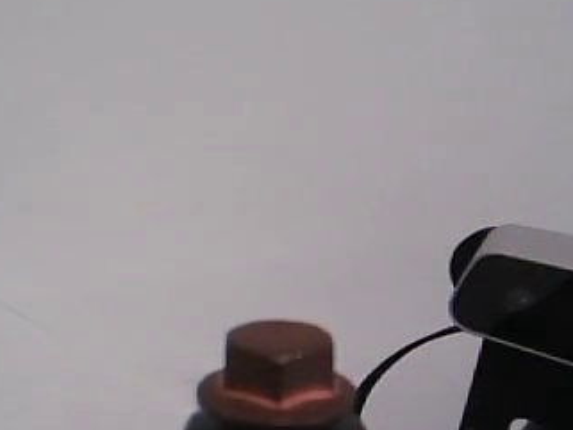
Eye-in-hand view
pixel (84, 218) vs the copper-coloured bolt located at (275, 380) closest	the copper-coloured bolt located at (275, 380)
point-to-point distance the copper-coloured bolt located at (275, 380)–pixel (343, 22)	48.9 centimetres
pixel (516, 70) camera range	55.3 centimetres
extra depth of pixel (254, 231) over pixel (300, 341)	51.6 centimetres
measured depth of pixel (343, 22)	57.1 centimetres
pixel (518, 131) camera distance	56.3 centimetres
